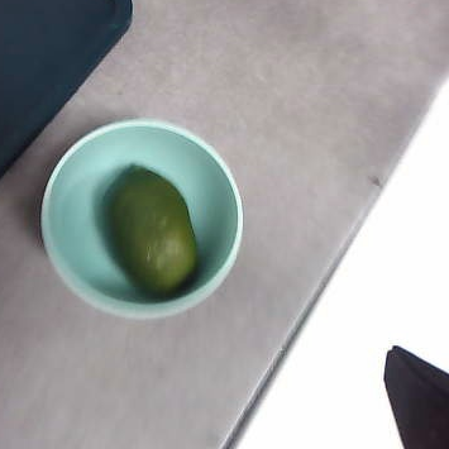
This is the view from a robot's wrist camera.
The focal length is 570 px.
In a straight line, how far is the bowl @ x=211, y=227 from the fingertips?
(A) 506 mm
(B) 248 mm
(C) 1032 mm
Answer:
B
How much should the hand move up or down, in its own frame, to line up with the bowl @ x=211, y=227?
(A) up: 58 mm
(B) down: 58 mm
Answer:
B
